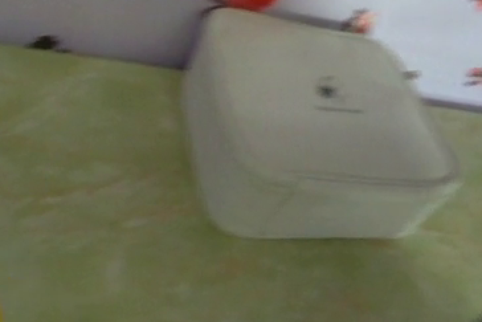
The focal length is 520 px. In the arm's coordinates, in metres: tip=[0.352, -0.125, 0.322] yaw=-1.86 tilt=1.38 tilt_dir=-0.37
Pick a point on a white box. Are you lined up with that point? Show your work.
White box: pixel (315, 142)
Where the gripper would land if it went straight down: below the picture
Offset right in the picture ≈ 0.148 m
Offset up in the picture ≈ 0.285 m
Picture right, in the arm's axes = (cos(yaw), sin(yaw)) = (cos(-1.86), sin(-1.86)) = (-0.285, -0.958)
Picture up, in the arm's axes = (-sin(yaw), cos(yaw)) = (0.958, -0.285)
Move = offset right × picture right + offset up × picture up = 0.148 × (-0.285, -0.958) + 0.285 × (0.958, -0.285) = (0.231, -0.223) m
Goal = tip + move = (0.352, -0.125) + (0.231, -0.223) = (0.583, -0.348) m
Length of the move = √(0.231² + (-0.223)²) = 0.321 m
Lined up (within 0.02 m)? 0.321 ≥ 0.02, so no
